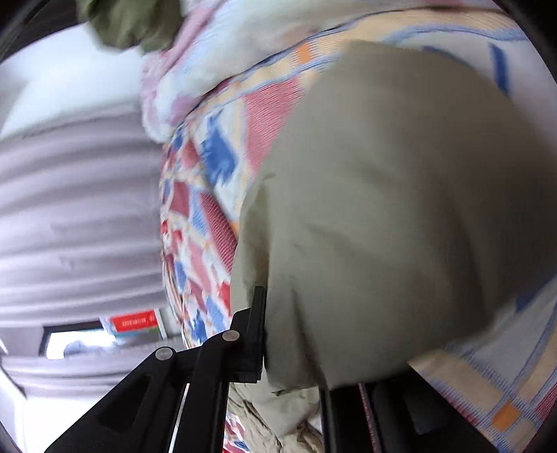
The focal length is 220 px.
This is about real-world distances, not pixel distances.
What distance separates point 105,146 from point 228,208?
85.9 cm

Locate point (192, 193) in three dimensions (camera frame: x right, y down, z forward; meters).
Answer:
(-0.179, -0.070, 0.428)

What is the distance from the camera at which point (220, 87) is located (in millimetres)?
255

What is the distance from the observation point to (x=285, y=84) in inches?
6.00

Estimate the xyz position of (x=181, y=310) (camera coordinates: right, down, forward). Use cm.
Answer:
(-41.7, 35.9, 82.1)

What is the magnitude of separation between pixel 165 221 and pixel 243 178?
66.2cm

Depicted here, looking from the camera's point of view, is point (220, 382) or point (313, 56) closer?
point (220, 382)

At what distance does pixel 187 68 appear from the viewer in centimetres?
19.6

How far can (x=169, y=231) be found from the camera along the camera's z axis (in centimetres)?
73.5

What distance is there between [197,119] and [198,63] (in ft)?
0.583

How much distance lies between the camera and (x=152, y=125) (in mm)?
641

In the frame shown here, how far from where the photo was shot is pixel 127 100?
0.649 metres

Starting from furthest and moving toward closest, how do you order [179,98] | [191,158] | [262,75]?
[191,158], [179,98], [262,75]

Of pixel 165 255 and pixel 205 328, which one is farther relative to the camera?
pixel 165 255

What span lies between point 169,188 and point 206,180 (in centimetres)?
36.5

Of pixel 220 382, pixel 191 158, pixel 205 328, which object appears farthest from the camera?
pixel 205 328

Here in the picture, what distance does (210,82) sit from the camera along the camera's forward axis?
231mm

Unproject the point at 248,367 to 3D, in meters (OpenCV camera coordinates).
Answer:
(-0.010, 0.047, 0.061)

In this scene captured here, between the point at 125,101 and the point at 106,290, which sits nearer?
the point at 125,101

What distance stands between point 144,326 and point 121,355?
0.286 m

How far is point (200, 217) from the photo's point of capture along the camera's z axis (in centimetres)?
40.7

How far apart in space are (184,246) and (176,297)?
0.454 metres

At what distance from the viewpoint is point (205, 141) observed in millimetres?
318
